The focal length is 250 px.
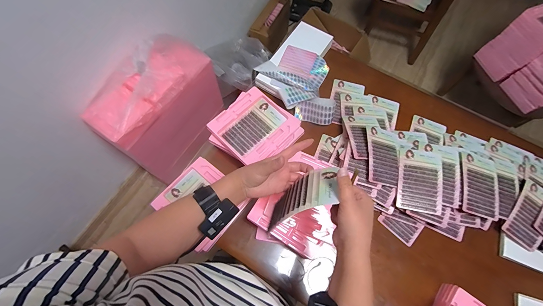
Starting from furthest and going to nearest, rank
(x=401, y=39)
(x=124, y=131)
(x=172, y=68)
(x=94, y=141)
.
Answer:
(x=401, y=39) > (x=94, y=141) > (x=172, y=68) > (x=124, y=131)

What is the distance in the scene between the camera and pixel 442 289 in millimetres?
658

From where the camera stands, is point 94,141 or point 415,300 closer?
point 415,300

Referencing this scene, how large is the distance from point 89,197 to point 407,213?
1475mm

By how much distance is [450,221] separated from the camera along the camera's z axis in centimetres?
69.7

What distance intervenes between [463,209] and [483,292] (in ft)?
0.773

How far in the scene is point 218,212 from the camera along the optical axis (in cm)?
43.6

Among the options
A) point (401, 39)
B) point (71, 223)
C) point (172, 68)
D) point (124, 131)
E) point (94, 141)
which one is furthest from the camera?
point (401, 39)

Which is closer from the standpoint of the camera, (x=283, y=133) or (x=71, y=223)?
(x=283, y=133)

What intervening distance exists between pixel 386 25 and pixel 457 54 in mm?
598

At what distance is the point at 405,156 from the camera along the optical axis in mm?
729

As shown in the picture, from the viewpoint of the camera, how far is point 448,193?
0.684 m

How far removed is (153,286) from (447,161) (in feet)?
2.537

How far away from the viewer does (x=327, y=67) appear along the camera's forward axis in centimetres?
88.9

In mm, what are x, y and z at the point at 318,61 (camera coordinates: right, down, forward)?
(164, -317, 886)

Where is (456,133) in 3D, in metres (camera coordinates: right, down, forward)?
(0.609, -0.065, 0.837)

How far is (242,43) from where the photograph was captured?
1672mm

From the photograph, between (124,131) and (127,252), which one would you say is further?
(124,131)

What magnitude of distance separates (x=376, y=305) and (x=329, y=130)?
0.504 meters

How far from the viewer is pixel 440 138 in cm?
82.3

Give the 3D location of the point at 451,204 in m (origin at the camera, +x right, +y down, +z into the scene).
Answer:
(0.478, 0.137, 0.674)

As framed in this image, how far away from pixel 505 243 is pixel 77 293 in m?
0.971

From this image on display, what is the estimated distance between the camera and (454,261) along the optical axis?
2.330 ft
